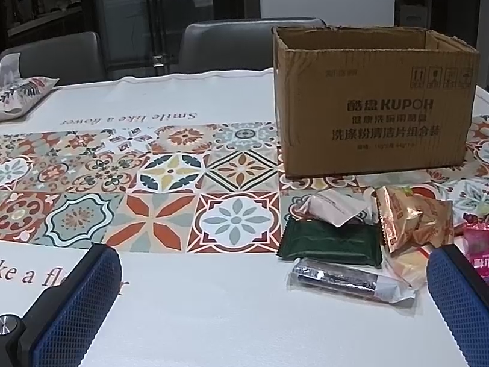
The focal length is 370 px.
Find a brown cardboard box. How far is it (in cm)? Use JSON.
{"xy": [383, 98], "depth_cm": 39.2}
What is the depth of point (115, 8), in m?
1.59
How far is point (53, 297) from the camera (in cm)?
7.3
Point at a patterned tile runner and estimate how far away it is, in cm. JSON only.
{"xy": [209, 188], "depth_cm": 42.7}
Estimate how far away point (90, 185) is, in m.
0.44
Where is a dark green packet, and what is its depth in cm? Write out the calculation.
Pixel: (353, 244)
Endpoints: (281, 238), (381, 246)
Size in pixels = sqrt((381 - 281)^2 + (246 - 238)^2) = 100 px
Real size ≈ 9.1 cm
Distance = focal length * real size / size in pixels = 370 * 9.1 / 100 = 33.7 cm
